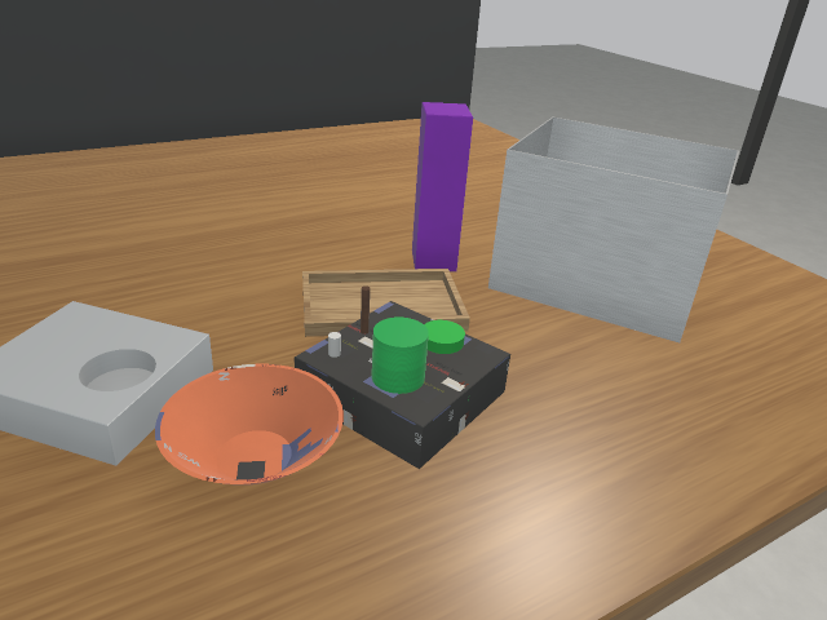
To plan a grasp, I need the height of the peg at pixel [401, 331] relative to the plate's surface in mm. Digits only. 37
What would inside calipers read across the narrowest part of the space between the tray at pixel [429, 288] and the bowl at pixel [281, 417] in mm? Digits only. 94
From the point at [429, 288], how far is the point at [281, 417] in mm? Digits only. 235
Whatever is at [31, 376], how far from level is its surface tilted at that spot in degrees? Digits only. 0
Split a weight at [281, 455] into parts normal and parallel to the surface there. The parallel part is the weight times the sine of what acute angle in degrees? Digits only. 0
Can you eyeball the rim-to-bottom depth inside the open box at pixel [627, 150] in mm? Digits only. 137
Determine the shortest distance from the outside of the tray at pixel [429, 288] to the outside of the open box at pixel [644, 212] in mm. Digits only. 38
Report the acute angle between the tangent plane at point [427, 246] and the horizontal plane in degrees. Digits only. 90
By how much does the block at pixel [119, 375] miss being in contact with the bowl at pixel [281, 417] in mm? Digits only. 21
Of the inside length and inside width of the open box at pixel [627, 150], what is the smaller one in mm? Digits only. 137
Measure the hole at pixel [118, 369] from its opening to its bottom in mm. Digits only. 16
